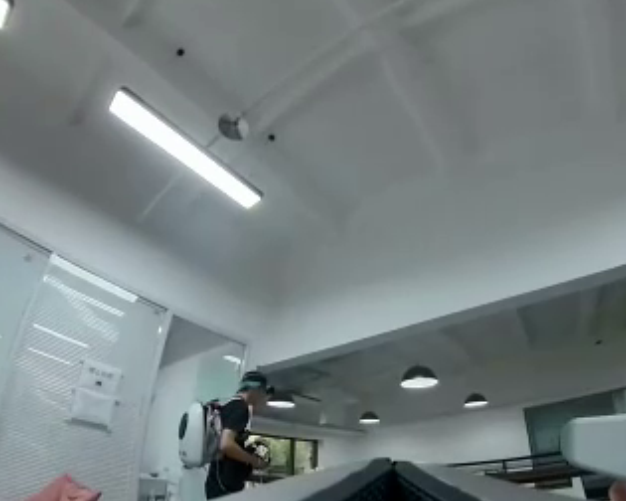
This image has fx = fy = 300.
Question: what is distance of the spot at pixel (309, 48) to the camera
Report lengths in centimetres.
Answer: I'd say 233 cm.

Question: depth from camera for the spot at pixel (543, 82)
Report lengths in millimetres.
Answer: Roughly 2067 mm from the viewpoint.

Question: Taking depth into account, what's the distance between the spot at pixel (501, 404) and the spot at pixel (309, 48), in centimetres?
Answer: Around 732 cm, point to point.

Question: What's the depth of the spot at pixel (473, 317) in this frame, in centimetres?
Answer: The depth is 207 cm.

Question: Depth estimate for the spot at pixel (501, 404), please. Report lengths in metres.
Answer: Roughly 5.33 m.

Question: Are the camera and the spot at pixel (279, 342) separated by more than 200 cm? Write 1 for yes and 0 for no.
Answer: 1

